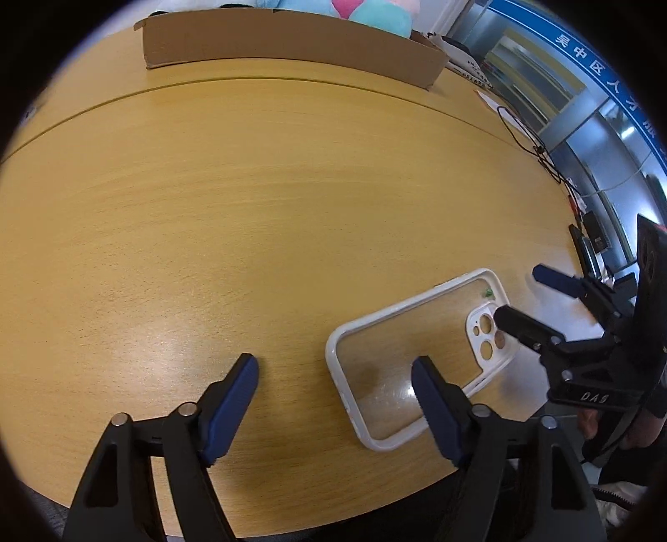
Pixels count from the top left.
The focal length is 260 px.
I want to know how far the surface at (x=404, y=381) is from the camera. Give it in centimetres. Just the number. 13.8
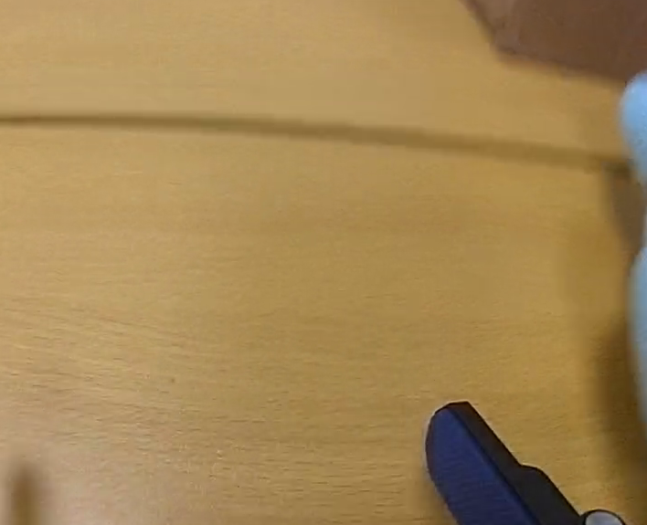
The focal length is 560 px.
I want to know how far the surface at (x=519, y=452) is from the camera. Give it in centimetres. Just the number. 14.5
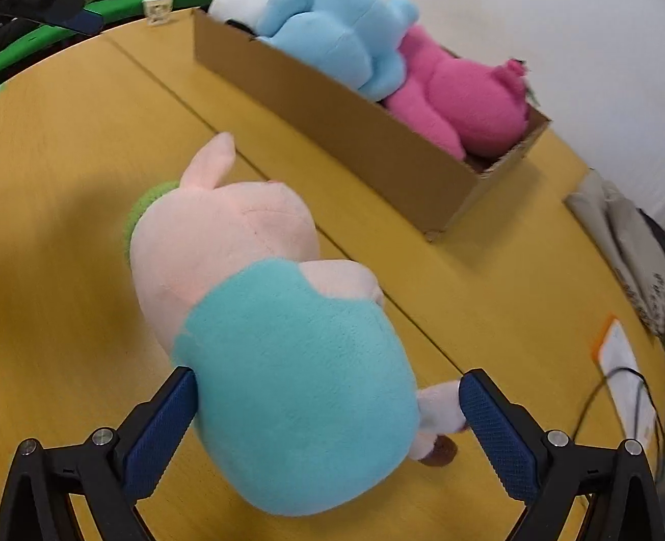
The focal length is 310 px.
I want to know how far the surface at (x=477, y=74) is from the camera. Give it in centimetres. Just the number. 28.0
